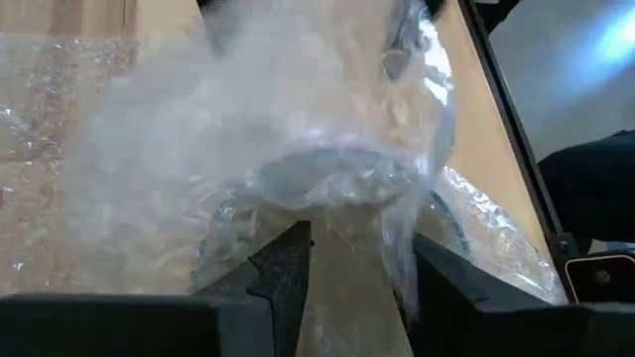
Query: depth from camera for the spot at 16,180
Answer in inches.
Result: 7.4 in
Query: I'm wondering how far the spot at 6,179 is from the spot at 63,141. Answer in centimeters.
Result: 3.6 cm
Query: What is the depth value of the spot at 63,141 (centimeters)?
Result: 20.2 cm
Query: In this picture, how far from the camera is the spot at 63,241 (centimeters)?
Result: 18.2 cm
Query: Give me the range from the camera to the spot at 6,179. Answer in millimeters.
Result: 188 mm
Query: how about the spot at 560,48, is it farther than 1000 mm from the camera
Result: yes
